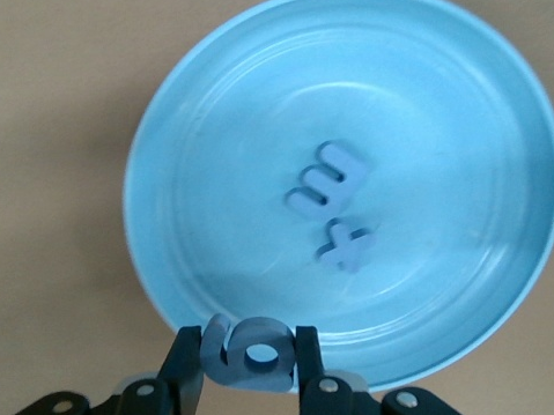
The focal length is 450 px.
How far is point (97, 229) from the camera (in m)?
0.227
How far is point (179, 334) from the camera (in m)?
0.150
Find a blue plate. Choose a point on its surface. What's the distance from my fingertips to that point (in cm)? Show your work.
Where the fingertips would meet: at (247, 352), depth ≈ 16.4 cm
Blue plate: at (385, 72), depth ≈ 20.0 cm
Ahead = object depth - fingertip depth = 20.0 - 16.4 = 3.6 cm
Right of the fingertips ≈ 6.0 cm
Down from the fingertips ≈ -11.2 cm
Straight-line distance = √(ahead² + right² + down²) = √(3.6² + 6.0² + (-11.2)²) = 13.2 cm
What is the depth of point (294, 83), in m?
0.202
